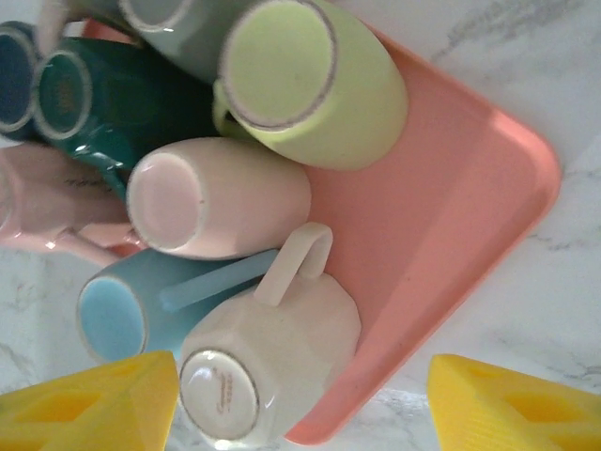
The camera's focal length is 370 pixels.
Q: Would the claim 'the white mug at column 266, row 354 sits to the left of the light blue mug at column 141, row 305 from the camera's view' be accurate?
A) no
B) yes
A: A)
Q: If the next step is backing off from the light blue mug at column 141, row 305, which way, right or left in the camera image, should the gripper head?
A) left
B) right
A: B)
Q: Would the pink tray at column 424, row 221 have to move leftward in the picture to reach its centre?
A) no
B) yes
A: B)
